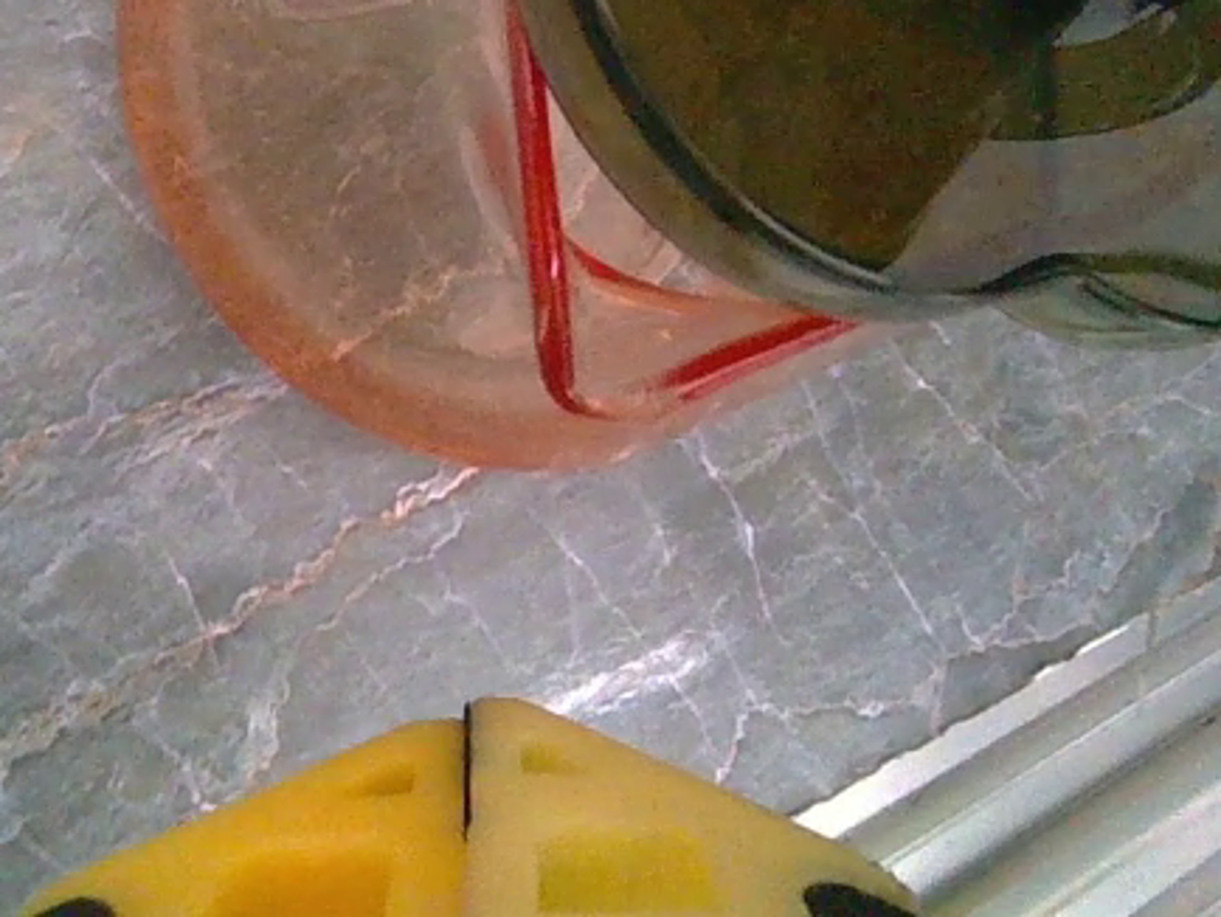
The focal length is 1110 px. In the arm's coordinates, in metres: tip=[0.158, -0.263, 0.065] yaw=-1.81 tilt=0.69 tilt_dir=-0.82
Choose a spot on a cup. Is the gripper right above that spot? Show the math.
Cup: pixel (330, 158)
Going straight down, the gripper lands at: (312, 669)
Error right in the image: about 0.001 m
Error up in the image: about 0.067 m
Image right, in the arm's axes = (cos(yaw), sin(yaw)) = (cos(-1.81), sin(-1.81)) = (-0.237, -0.972)
Image up, in the arm's axes = (-sin(yaw), cos(yaw)) = (0.972, -0.237)
Move = error right * image right + error up * image up = 0.001 * (-0.237, -0.972) + 0.067 * (0.972, -0.237) = (0.065, -0.017) m
Target = tip + move = (0.158, -0.263) + (0.065, -0.017) = (0.223, -0.280) m
Length of the move = sqrt(0.065^2 + (-0.017)^2) = 0.067 m
Lined up (within 0.02 m)? 0.067 >= 0.02, so no
